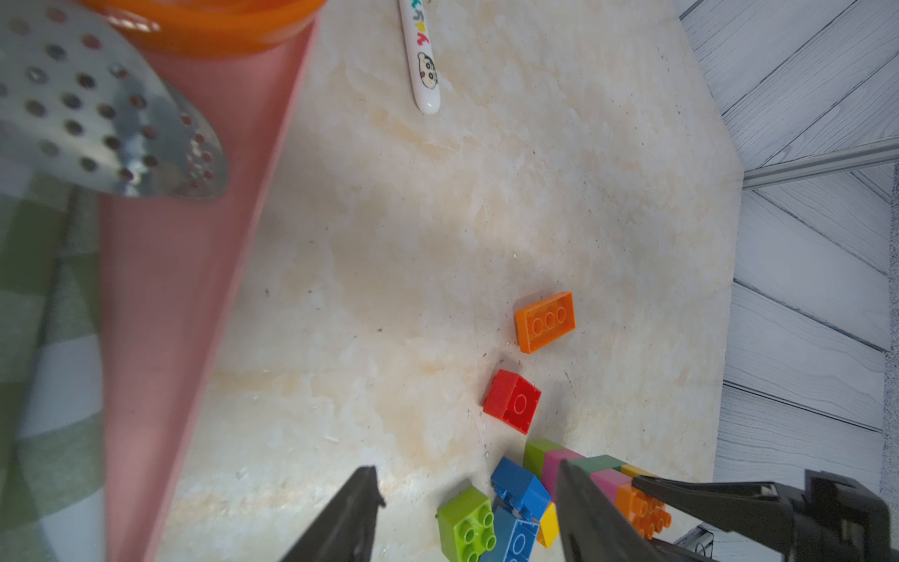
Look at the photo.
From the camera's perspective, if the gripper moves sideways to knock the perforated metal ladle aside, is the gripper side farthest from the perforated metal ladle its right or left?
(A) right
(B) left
(A)
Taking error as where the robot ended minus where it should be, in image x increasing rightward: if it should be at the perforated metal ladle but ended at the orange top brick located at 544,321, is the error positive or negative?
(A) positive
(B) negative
(A)
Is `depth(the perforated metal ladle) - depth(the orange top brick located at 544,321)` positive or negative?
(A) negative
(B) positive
(A)
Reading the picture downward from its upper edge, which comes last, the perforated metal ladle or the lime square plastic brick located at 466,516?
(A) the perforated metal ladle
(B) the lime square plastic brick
(B)
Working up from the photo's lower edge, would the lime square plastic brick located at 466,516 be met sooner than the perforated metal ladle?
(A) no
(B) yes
(B)
